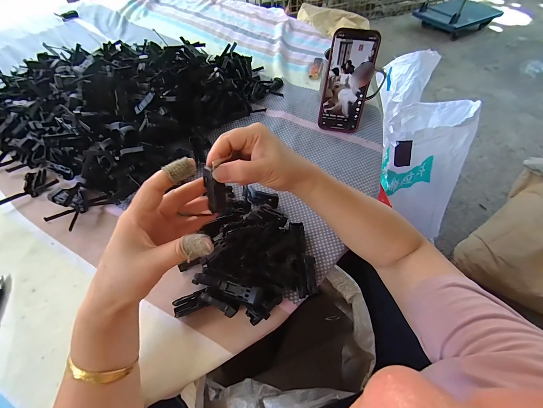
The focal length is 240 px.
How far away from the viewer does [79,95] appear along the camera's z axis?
1.210 feet

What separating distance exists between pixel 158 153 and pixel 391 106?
100.8 cm

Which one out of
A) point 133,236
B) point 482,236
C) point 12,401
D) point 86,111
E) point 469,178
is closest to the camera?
point 133,236

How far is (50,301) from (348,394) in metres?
0.471

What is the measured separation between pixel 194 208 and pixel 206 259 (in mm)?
77

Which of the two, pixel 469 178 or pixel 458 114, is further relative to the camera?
pixel 469 178

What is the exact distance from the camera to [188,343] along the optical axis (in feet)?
0.924

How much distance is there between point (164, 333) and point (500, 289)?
1.322m

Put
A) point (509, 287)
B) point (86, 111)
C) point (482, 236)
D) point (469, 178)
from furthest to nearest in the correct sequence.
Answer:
point (469, 178) → point (482, 236) → point (509, 287) → point (86, 111)

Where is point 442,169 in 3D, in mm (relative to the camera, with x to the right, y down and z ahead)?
(612, -123, 865)

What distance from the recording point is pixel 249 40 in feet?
2.225

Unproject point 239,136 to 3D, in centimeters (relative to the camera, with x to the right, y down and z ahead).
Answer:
(-3.1, -6.5, 23.5)

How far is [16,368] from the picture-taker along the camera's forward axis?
0.877 feet

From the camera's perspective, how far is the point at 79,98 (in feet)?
1.206

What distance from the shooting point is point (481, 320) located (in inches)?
8.87

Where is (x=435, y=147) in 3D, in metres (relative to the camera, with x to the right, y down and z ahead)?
(0.577, -0.200, 0.845)

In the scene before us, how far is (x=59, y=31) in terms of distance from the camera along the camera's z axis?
67.9 centimetres

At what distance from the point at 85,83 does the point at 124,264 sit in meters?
0.335

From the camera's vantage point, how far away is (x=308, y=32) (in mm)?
705

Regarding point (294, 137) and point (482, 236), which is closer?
point (294, 137)

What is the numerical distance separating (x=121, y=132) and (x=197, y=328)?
28.4 cm

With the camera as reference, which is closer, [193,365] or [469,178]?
[193,365]

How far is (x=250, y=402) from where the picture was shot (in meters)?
0.423
